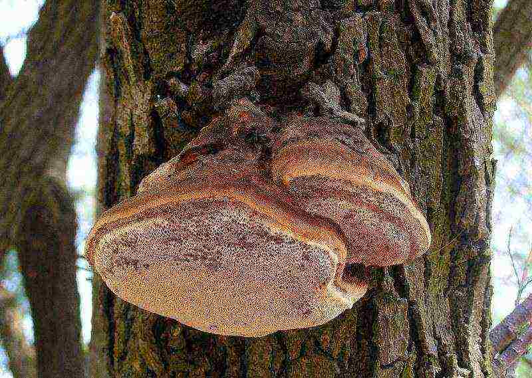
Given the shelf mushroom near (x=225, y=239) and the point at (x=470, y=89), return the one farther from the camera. The point at (x=470, y=89).
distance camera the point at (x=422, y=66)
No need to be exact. 55cm.
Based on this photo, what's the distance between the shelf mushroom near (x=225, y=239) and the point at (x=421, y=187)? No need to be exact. 19cm.
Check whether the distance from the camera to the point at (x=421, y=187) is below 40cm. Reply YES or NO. NO.
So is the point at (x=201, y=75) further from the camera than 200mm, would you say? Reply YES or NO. YES.
